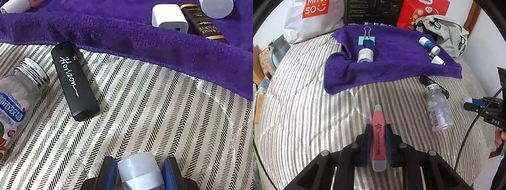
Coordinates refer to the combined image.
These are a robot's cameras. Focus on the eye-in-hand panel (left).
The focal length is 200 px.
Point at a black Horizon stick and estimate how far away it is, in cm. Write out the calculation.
Position in the image: (75, 82)
Opposite edges: (61, 86), (86, 76)
Span in pixels = √((86 - 61)² + (86 - 76)²) = 27 px
True span ≈ 2.1 cm
Depth = focal length · true span / span in pixels = 200 · 2.1 / 27 = 15.6 cm
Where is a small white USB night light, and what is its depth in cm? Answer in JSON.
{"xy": [140, 175], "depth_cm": 10.2}
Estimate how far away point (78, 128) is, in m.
0.138
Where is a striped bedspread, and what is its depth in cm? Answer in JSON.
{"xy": [233, 150], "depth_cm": 12.9}
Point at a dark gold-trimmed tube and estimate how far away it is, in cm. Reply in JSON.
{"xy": [204, 27], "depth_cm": 16.9}
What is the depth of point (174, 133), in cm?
13.7
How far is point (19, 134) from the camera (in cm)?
13.6
